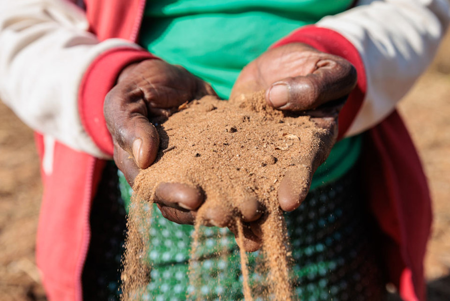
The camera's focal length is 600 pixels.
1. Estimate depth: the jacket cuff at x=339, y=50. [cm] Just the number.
53.3
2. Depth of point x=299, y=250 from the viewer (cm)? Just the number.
55.7
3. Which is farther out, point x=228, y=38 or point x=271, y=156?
point x=228, y=38
